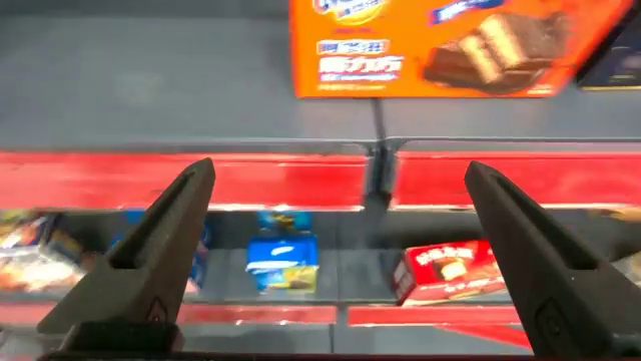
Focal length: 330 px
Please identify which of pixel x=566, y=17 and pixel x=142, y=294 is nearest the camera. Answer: pixel x=142, y=294
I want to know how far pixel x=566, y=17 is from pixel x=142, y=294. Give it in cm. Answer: ~24.4 centimetres
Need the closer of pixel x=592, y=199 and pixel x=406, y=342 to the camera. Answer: pixel x=592, y=199
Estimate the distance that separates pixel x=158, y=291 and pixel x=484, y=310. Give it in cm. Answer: ~61.1 centimetres
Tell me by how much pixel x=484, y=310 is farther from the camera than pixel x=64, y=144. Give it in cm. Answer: ~34.7 centimetres
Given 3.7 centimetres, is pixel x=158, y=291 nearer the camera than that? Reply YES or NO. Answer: NO
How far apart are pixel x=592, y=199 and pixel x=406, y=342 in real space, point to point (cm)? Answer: ~47.3 centimetres
